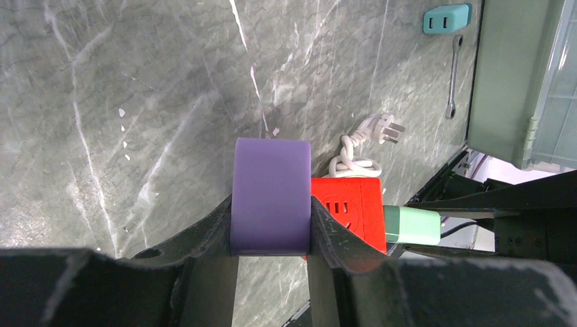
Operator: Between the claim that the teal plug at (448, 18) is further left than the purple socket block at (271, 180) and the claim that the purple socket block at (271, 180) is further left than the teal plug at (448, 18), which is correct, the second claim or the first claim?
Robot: the second claim
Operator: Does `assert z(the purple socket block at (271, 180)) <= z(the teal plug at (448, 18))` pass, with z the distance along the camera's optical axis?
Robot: yes
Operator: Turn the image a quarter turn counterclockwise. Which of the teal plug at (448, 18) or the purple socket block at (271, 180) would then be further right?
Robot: the purple socket block
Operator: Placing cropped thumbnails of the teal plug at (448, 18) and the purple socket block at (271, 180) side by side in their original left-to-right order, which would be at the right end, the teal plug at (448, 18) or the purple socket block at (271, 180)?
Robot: the teal plug
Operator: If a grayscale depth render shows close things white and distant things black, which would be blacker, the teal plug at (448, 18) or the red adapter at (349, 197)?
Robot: the teal plug
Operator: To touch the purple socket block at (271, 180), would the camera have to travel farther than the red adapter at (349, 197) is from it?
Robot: no
